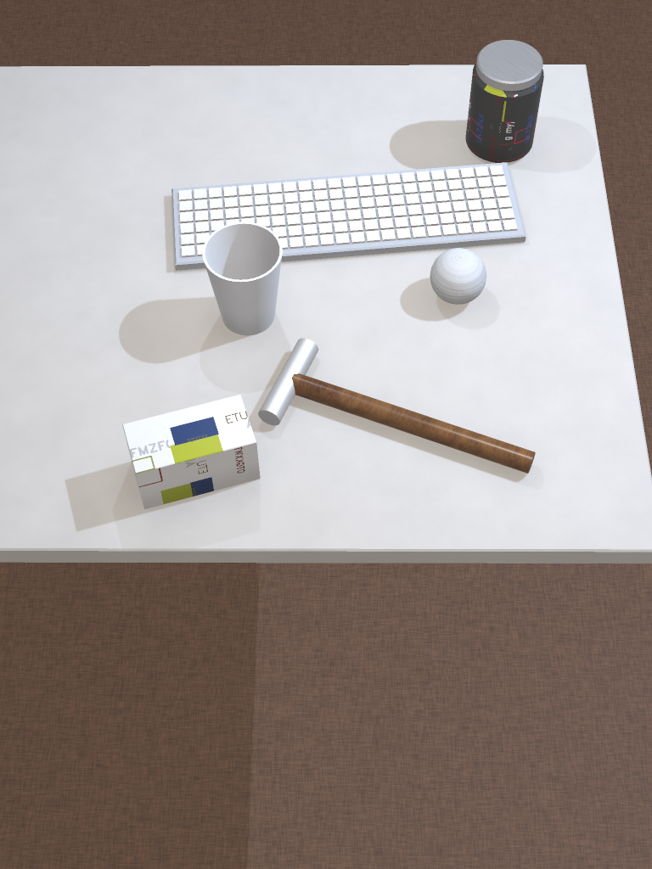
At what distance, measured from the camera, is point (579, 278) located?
1.54 meters

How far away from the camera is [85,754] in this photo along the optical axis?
2057 millimetres

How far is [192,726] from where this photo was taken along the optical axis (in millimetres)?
2082

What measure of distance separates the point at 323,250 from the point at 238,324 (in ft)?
0.52

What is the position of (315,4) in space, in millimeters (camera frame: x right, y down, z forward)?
(-26, -1058, 3112)

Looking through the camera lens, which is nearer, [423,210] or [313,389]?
[313,389]

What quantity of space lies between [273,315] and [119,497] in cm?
29.3

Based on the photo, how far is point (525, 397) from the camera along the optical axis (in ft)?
4.73

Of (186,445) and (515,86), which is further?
(515,86)

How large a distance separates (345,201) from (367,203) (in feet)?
0.09

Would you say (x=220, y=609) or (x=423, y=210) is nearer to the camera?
(x=423, y=210)

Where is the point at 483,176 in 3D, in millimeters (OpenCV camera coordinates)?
(201, -330, 1615)

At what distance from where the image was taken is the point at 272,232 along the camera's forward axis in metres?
1.44

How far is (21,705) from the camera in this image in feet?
6.91

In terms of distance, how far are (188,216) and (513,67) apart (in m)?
0.44

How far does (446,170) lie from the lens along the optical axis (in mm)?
1620

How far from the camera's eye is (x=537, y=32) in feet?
9.99
